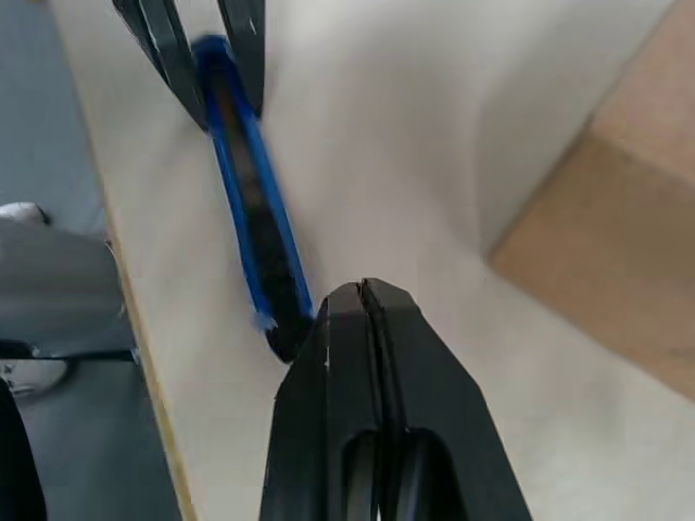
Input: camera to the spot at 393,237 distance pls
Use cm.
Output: ~13.5 cm.
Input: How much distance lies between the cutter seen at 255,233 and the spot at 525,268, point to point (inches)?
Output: ~3.0 in.
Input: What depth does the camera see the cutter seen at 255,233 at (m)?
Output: ~0.126 m.
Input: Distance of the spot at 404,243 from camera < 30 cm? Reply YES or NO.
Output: YES.
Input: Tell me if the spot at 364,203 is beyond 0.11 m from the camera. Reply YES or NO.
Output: YES.
